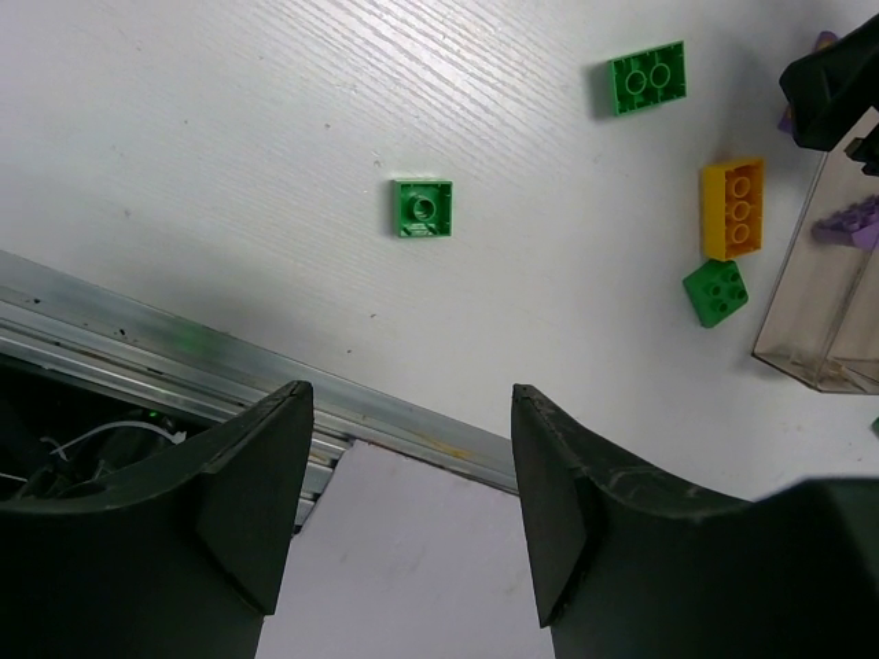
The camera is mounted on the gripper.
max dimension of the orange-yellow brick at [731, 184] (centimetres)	6.7
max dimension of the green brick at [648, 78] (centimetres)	4.5
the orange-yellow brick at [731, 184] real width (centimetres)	3.8
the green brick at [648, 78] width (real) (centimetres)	3.1
